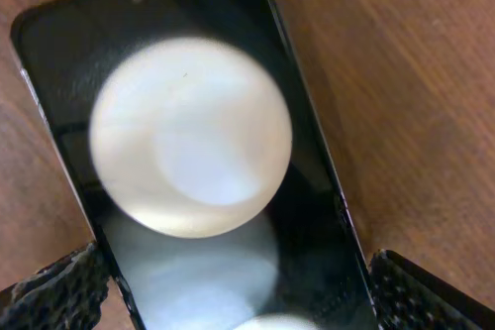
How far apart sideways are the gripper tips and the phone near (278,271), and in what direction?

right 0.010 meters

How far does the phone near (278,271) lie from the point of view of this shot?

0.091 meters

